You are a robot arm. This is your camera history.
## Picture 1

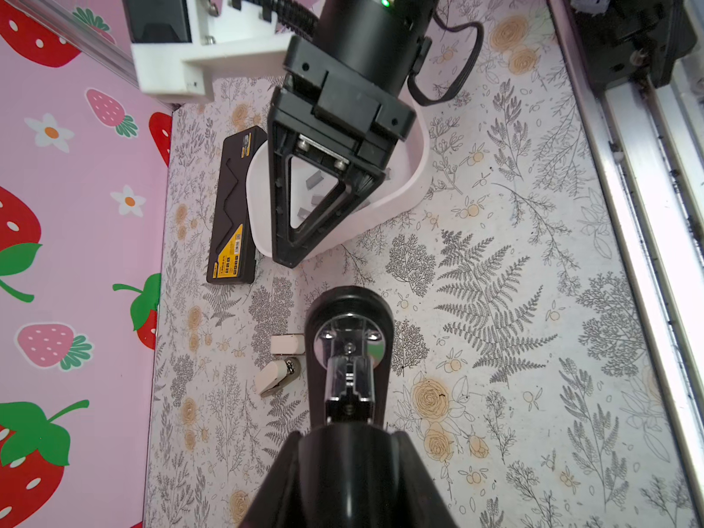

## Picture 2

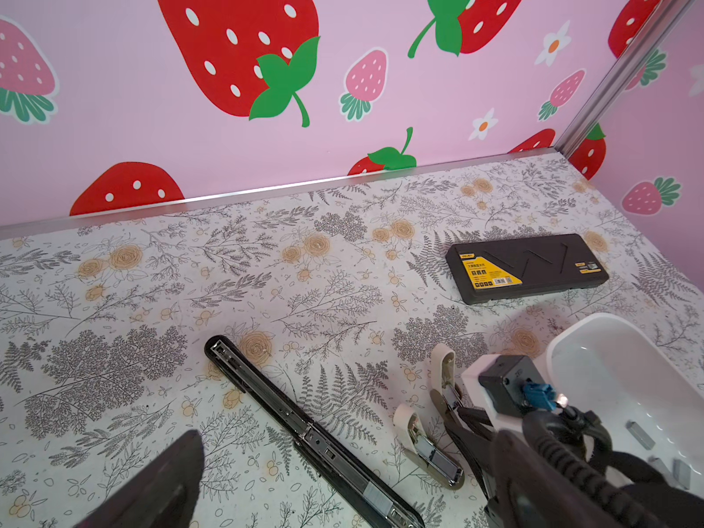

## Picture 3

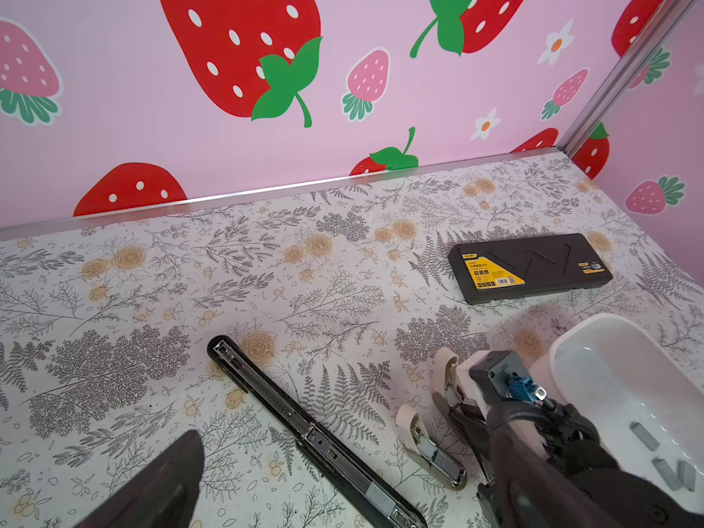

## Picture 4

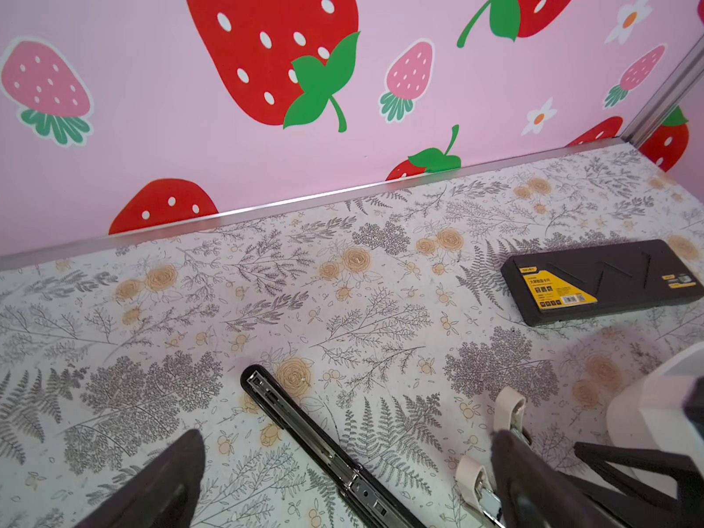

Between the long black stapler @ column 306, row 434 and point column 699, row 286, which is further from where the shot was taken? point column 699, row 286
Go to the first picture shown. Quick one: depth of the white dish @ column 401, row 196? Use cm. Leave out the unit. 31
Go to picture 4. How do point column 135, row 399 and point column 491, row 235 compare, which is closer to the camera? point column 135, row 399
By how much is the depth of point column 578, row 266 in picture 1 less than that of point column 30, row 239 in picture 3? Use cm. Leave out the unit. 13
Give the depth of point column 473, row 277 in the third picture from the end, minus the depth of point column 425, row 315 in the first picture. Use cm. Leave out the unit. 10
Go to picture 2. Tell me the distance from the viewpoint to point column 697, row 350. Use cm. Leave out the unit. 44
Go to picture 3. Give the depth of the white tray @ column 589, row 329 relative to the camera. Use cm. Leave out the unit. 38
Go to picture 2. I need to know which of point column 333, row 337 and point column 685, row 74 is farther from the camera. point column 685, row 74
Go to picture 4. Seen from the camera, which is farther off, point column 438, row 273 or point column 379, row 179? point column 379, row 179
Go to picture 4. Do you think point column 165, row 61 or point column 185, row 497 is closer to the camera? point column 185, row 497
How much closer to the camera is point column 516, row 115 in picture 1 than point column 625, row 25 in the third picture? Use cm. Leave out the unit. 23
